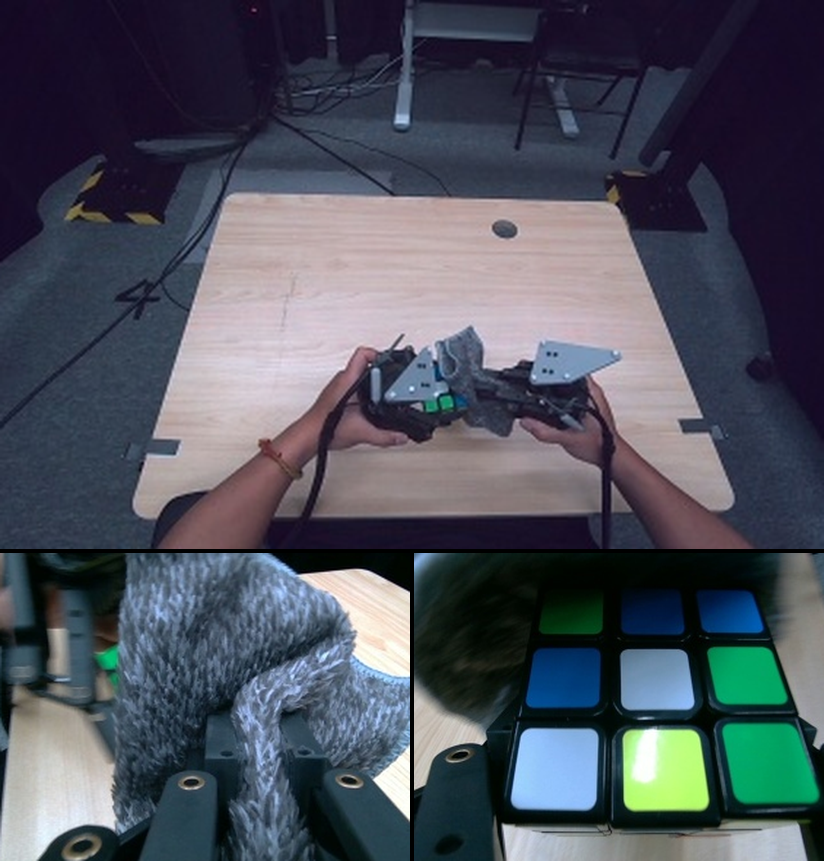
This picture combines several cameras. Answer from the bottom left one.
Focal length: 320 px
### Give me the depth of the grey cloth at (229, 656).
8.3 centimetres

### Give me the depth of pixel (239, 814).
7.0 centimetres

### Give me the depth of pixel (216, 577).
8.1 centimetres

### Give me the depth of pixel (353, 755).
10.0 centimetres

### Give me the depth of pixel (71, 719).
28.9 centimetres

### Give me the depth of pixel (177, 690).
8.3 centimetres

